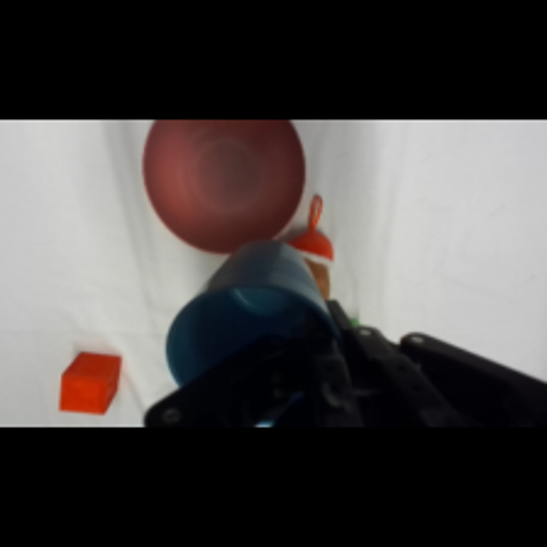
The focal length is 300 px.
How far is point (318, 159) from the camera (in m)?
0.390
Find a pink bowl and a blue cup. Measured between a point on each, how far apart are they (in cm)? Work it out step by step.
Pink bowl: at (225, 184), depth ≈ 37.6 cm
Blue cup: at (250, 318), depth ≈ 19.5 cm
Offset in the image plane ≈ 15.3 cm
Depth offset = 37.6 − 19.5 = 18.1 cm
Distance = √(offset in the image plane² + depth offset²) = √(15.3² + 18.1²) = 23.7 cm
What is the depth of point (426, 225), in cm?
43.7
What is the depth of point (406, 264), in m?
0.450
